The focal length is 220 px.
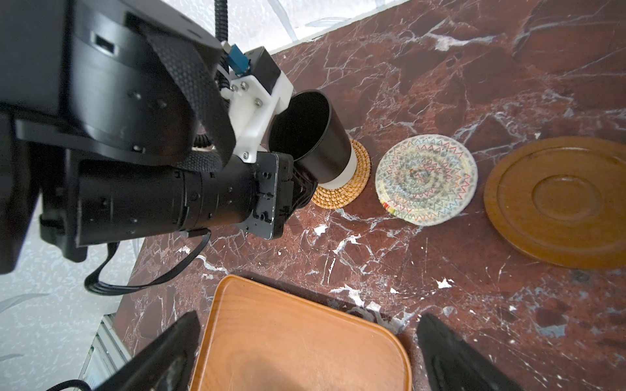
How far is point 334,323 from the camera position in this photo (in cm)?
26.7

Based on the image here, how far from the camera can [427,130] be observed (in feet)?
0.914

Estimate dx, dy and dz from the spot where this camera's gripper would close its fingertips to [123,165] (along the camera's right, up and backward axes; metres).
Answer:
(-0.093, 0.066, -0.021)

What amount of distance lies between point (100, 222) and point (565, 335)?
32.4 centimetres

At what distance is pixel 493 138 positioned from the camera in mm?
238

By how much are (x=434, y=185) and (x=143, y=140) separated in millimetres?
266

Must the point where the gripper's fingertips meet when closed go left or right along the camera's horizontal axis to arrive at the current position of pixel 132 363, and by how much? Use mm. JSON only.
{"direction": "left", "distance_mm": 51}

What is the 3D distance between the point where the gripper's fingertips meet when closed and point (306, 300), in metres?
0.202

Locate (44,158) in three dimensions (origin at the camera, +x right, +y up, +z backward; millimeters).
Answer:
(-116, 16, -99)

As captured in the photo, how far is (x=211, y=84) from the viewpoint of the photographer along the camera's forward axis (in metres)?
0.096

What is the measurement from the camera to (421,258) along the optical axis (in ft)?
0.790

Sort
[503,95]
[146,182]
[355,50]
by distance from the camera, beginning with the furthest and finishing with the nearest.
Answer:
[355,50] → [503,95] → [146,182]

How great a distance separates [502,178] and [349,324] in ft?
0.704

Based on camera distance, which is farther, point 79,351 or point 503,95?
point 79,351

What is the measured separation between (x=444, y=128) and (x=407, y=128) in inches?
1.68

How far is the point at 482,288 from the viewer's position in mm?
207

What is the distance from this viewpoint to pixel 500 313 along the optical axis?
0.195 meters

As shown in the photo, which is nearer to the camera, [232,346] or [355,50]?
[232,346]

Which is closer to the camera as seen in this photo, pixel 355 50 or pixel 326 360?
pixel 326 360

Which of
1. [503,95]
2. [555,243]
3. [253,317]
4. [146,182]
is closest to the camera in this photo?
[146,182]

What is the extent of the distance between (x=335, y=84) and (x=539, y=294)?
0.362 m

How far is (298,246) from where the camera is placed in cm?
33.2

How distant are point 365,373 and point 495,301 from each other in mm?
143

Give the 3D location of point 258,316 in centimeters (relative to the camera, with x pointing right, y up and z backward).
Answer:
(-6.8, -16.7, -32.8)

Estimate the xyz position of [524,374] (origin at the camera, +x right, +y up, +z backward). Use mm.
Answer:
(178, -133, -178)

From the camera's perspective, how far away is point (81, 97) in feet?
0.278

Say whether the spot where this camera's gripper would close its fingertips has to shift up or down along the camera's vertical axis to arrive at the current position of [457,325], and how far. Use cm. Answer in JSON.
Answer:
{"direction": "down", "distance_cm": 6.3}
